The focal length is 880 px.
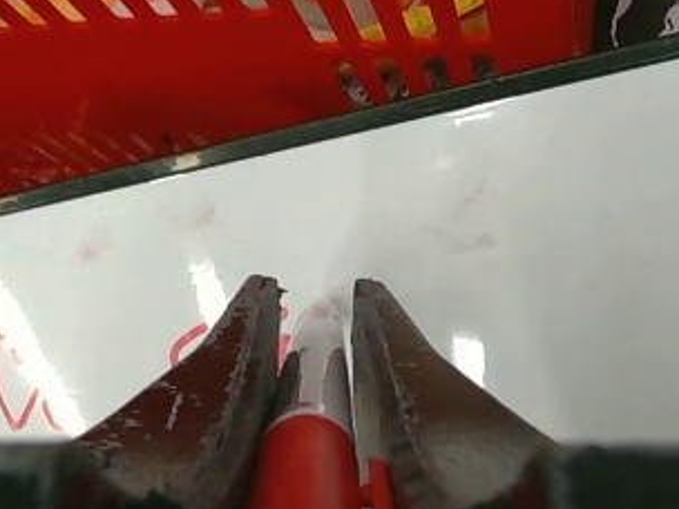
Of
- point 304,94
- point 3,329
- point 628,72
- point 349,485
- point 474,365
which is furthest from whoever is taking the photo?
point 304,94

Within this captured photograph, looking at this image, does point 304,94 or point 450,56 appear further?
point 304,94

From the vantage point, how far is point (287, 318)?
0.740 ft

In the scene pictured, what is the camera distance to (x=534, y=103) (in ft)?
0.65

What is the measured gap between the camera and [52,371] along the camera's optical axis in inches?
9.68

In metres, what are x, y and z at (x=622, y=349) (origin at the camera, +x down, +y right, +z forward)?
(0.022, 0.065, 0.205)

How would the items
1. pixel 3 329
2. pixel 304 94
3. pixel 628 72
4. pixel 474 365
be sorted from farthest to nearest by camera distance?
pixel 304 94
pixel 3 329
pixel 474 365
pixel 628 72

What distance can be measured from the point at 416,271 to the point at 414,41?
2.99 inches

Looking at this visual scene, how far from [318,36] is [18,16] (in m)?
0.10

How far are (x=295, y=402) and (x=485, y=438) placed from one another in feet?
0.10

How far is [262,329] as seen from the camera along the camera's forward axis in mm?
120

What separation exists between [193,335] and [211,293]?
0.01 meters

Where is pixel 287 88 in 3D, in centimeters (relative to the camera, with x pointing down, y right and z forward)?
(-5.7, -1.8, 29.4)

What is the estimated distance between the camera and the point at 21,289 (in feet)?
0.80

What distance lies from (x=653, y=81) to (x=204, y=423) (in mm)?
144

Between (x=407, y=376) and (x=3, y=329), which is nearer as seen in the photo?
(x=407, y=376)

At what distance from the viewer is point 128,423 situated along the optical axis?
8.8 cm

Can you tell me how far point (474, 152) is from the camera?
0.674 ft

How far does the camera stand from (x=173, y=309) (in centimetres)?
23.3

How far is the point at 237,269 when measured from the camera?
0.743 feet

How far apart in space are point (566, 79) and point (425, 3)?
0.188ft

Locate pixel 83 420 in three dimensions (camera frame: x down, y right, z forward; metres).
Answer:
(0.046, -0.071, 0.246)

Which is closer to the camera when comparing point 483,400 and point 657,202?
point 483,400
